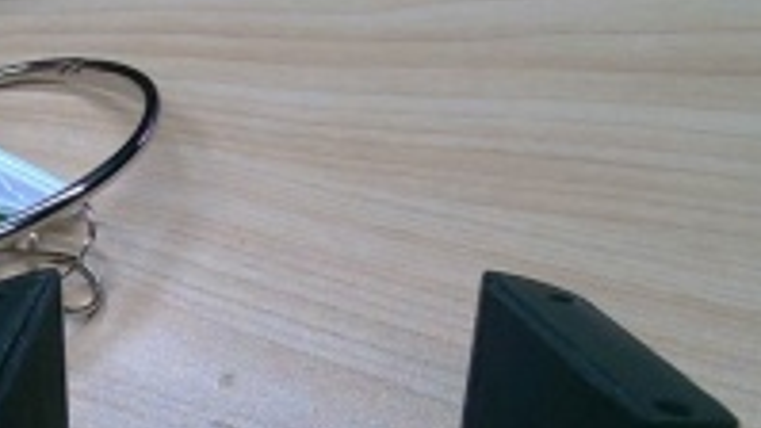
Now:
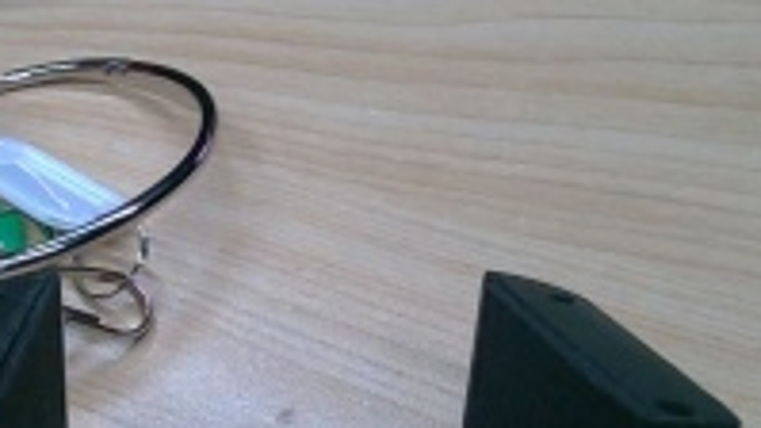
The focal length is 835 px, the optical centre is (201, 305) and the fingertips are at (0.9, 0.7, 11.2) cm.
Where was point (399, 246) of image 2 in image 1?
[337, 218]
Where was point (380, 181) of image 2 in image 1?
[319, 159]
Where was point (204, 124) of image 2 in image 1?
[147, 112]
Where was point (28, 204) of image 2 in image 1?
out of view
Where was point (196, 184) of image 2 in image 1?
[139, 168]
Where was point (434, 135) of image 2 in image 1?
[371, 113]
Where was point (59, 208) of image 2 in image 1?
[13, 198]
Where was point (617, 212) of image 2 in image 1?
[544, 174]
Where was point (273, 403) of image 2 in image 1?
[217, 368]
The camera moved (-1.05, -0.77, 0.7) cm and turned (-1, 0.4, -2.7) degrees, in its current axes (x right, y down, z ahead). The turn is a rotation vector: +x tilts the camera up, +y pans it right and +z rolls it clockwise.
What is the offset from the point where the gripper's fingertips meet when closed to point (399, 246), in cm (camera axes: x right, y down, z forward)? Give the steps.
Match in image 1: (337, 218)
Lens distortion: small
Corrected for the turn = (337, 218) rotated by (1, -0.4, 2.7) degrees = (336, 210)
Shift in x = 336 - 399 = -63 px
Pixels from centre = 336 - 201 = 135 px
Depth = (focal length * move right - pixels from centre * move ahead) / shift = (835 * (-1.05) - 135 * 0.7) / (-63) = (-876.75 - 94.5) / (-63) = -971.25 / (-63) = 15.4 cm
Right of the camera = (x - centre x) * depth / focal length = (399 - 201) * 15.4 / 835 = 3.7 cm
Down from the camera = (y - centre y) * depth / focal length = (246 - 305) * 15.4 / 835 = -1.1 cm
Offset = (right, down, depth) - fingertips = (3.7, -1.1, 15.4) - (0.9, 0.7, 11.2) = (2.8, -1.8, 4.2) cm
Between the fingers? no
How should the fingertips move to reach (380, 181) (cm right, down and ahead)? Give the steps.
Match in image 1: (319, 159)
Lens distortion: small
Corrected for the turn = (319, 159) rotated by (1, -0.4, 2.7) degrees = (321, 150)
Shift in x = 321 - 380 = -59 px
Pixels from centre = 321 - 201 = 120 px
Depth = (focal length * move right - pixels from centre * move ahead) / shift = (835 * (-1.05) - 120 * 0.7) / (-59) = (-876.75 - 84) / (-59) = -960.75 / (-59) = 16.3 cm
Right of the camera = (x - centre x) * depth / focal length = (380 - 201) * 16.3 / 835 = 3.5 cm
Down from the camera = (y - centre y) * depth / focal length = (181 - 305) * 16.3 / 835 = -2.4 cm
Offset = (right, down, depth) - fingertips = (3.5, -2.4, 16.3) - (0.9, 0.7, 11.2) = (2.6, -3.1, 5.1) cm
Between the fingers? no
